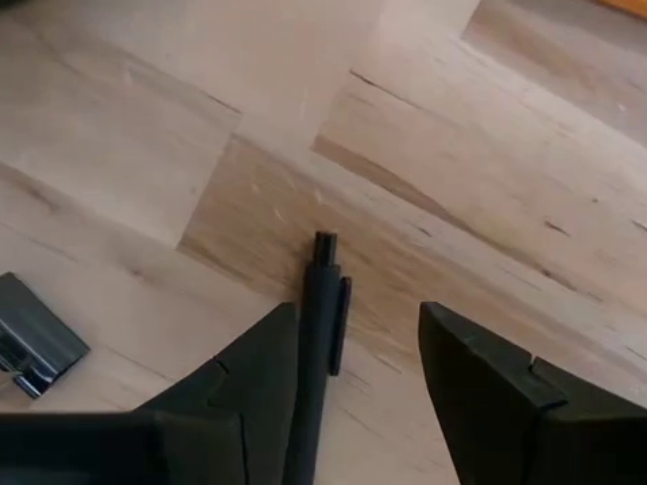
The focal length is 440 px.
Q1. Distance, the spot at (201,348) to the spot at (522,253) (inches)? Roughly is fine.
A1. around 4in

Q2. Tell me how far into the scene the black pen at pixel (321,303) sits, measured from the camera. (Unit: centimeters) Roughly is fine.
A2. around 12cm

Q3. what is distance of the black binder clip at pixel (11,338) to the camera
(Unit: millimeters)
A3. around 115mm

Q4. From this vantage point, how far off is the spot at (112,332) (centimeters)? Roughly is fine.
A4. around 13cm

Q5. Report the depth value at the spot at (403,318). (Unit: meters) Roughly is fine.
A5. around 0.13m

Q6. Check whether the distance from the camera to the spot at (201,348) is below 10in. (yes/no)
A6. yes

